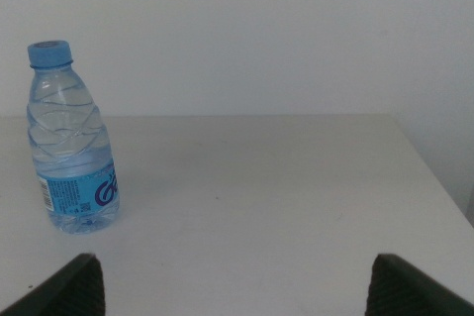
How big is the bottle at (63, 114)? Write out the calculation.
True size: about 16.6 cm
Edges: (47, 41), (89, 232)
Size in pixels = sqrt((89 - 47)^2 + (232 - 41)^2) = 196 px
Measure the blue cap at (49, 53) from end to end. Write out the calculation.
True size: about 3.0 cm
Edges: (29, 57), (70, 50)
Size in pixels = sqrt((70 - 29)^2 + (57 - 50)^2) = 42 px
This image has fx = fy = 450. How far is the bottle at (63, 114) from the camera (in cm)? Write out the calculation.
Depth = focal length * true size / size in pixels = 450 * 16.6 / 196 = 38.1 cm
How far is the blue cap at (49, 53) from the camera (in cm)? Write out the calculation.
Depth = focal length * true size / size in pixels = 450 * 3.0 / 42 = 32.1 cm
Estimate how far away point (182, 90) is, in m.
0.64
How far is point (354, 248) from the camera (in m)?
0.38
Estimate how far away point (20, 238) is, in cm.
40.4
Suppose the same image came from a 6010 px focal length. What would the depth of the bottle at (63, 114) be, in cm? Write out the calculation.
Depth = focal length * true size / size in pixels = 6010 * 16.6 / 196 = 509.0 cm
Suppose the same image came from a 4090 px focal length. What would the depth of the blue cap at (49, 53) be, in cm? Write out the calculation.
Depth = focal length * true size / size in pixels = 4090 * 3.0 / 42 = 292.1 cm
